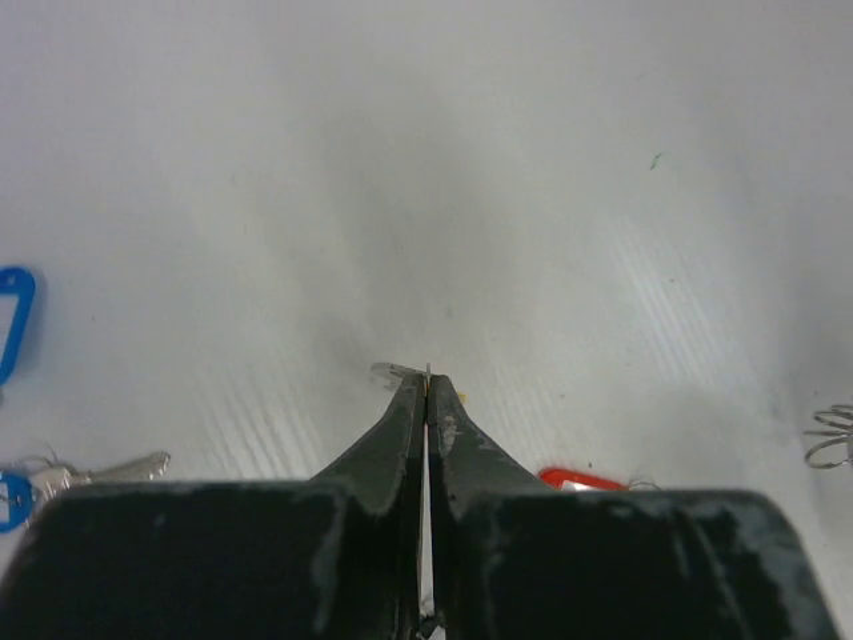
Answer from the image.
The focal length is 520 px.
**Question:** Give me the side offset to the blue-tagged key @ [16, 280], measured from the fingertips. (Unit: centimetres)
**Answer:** Left by 15.3 centimetres

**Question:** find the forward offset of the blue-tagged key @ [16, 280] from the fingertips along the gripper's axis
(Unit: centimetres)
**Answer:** Approximately 5.4 centimetres

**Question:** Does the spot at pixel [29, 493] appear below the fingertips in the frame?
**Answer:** Yes

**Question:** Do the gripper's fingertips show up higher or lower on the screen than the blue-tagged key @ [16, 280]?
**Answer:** Lower

